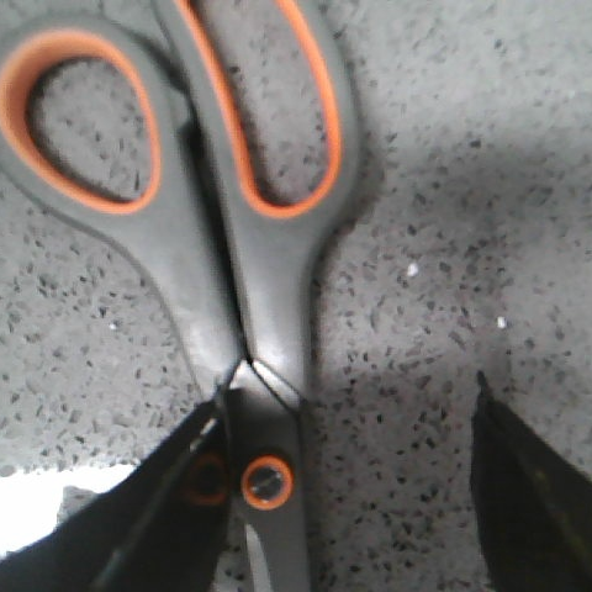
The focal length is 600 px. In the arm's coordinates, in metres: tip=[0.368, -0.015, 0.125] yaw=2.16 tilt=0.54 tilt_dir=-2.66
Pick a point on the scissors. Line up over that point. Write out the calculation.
Scissors: pixel (233, 292)
Where the gripper would land: (350, 438)
Offset right in the picture ≈ -0.025 m
Offset up in the picture ≈ 0.032 m
Picture right, in the arm's axes = (cos(yaw), sin(yaw)) = (cos(2.16), sin(2.16)) = (-0.556, 0.831)
Picture up, in the arm's axes = (-sin(yaw), cos(yaw)) = (-0.831, -0.556)
Move = offset right × picture right + offset up × picture up = -0.025 × (-0.556, 0.831) + 0.032 × (-0.831, -0.556) = (-0.013, -0.039) m
Target = tip + move = (0.368, -0.015) + (-0.013, -0.039) = (0.355, -0.054) m
Distance to move = √((-0.013)² + (-0.039)²) = 0.041 m
Already lined up (within 0.02 m)? 0.041 ≥ 0.02, so no
